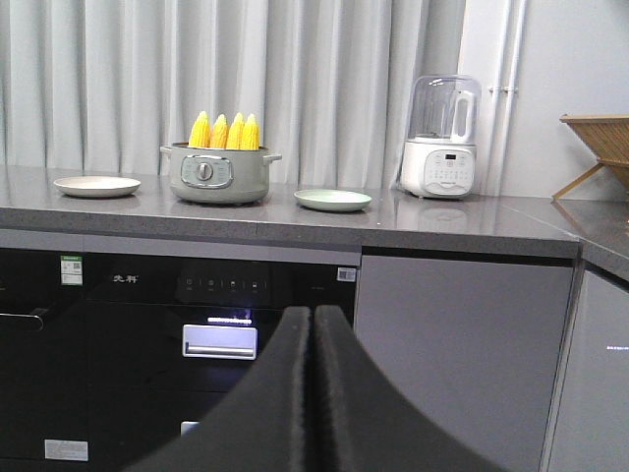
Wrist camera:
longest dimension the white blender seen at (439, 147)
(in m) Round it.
around 0.4 m
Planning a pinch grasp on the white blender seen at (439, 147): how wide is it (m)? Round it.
around 0.2 m
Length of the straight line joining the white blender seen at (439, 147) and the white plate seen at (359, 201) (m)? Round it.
around 0.3 m
